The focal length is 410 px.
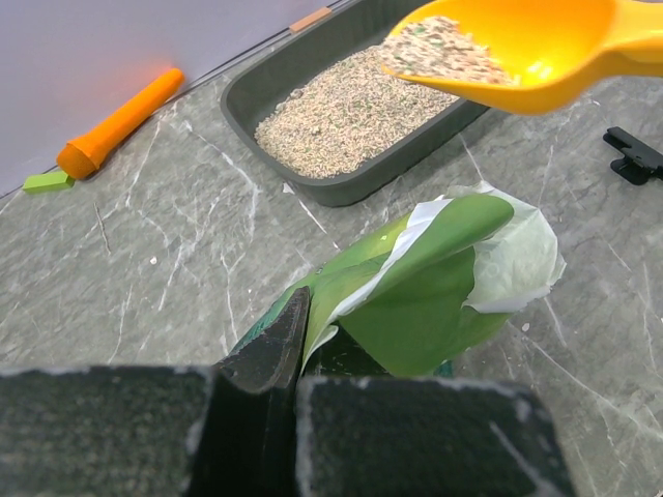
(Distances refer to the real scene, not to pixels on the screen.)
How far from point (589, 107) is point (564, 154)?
0.081 meters

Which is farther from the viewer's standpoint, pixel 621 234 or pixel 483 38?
pixel 621 234

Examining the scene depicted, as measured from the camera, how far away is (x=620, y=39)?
6.63 inches

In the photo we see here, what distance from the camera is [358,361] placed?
8.3 centimetres

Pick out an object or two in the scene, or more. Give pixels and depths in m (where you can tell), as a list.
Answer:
- scoop (539,47): 0.205 m
- floppy bag (414,291)

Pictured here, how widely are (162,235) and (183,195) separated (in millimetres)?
62

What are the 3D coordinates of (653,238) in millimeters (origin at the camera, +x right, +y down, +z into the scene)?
(292, -11, 362)

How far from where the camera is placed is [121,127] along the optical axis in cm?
59.3

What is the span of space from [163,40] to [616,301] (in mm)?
679

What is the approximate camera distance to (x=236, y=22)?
25.98 inches

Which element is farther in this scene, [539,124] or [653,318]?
[539,124]

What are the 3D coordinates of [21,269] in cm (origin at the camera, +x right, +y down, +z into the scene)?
(-39.5, 2.4, 51.3)

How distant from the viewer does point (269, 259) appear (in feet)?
1.442

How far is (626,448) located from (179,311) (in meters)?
0.405

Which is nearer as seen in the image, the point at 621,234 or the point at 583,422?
the point at 583,422

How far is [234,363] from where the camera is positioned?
0.267 ft

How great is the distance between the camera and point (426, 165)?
1.513ft

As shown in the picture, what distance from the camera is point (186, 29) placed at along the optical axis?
0.625 metres
